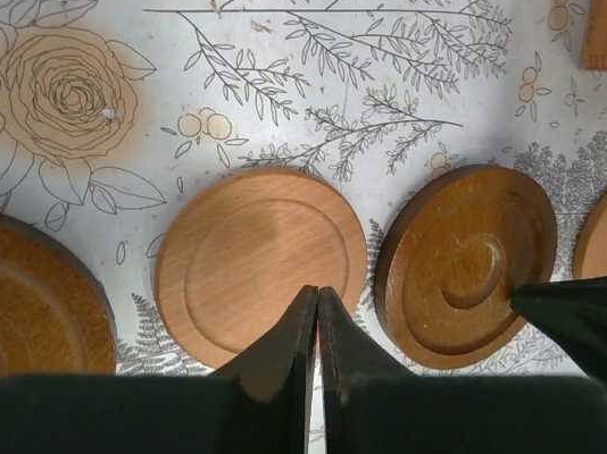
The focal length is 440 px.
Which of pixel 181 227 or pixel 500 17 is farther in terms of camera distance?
pixel 500 17

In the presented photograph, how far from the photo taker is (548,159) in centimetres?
22.8

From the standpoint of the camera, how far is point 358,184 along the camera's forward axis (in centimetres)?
19.2

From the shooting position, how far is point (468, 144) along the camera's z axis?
0.207 meters

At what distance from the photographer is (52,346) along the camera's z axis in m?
0.156

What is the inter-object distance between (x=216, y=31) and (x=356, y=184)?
0.081 m

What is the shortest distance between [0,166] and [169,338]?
0.085m

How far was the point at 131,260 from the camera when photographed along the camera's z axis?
16.7cm

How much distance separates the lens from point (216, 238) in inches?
6.67

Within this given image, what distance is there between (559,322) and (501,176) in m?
0.079

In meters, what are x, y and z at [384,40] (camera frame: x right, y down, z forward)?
(0.033, -0.075, 0.177)

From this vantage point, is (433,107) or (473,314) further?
(473,314)

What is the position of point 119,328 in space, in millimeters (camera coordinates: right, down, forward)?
(-71, 39, 173)

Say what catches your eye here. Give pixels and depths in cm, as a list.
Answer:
- tan coaster (262, 267): 18.0 cm

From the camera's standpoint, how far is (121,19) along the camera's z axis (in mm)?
145

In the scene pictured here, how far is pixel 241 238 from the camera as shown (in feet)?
0.568

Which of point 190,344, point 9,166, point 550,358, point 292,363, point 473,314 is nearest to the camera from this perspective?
point 292,363

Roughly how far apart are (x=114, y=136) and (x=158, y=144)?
14 mm
